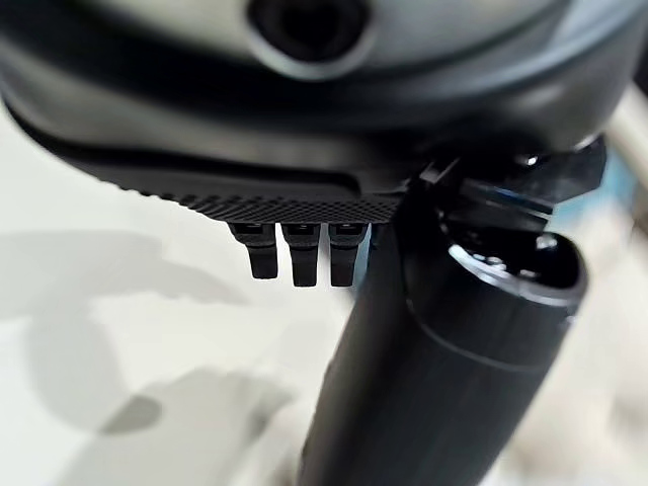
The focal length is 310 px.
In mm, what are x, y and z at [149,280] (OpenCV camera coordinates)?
(-138, 19, 224)

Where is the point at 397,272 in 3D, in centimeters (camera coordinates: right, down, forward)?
(1.4, 0.4, 7.2)

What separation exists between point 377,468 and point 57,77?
0.345ft

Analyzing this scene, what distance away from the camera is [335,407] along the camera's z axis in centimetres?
9.0

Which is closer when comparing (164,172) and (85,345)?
(164,172)

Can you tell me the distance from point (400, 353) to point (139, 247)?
0.754 feet

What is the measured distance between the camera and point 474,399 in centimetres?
6.7

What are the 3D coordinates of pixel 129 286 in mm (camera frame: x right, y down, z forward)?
(-147, 22, 216)

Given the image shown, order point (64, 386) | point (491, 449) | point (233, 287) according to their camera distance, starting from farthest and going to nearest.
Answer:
1. point (233, 287)
2. point (64, 386)
3. point (491, 449)

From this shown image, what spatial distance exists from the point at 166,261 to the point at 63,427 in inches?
4.56

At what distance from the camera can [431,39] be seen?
43 millimetres

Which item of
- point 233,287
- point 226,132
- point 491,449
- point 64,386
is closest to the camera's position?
point 226,132

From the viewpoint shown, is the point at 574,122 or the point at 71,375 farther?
the point at 71,375

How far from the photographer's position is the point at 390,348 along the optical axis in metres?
0.072

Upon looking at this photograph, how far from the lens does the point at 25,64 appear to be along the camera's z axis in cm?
4.4

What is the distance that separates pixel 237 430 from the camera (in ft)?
0.718

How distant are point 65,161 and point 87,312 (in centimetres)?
18.5

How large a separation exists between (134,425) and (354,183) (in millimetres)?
214

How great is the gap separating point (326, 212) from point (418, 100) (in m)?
0.046

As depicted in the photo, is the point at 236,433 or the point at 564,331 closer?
the point at 564,331

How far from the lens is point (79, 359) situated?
18.7 cm

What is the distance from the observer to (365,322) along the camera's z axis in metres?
0.081

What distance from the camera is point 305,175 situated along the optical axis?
64mm
